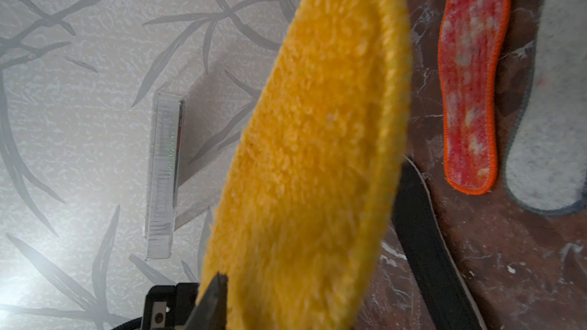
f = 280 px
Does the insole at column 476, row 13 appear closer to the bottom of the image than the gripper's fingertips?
no
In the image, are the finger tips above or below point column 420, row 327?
above
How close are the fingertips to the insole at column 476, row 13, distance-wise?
34 centimeters
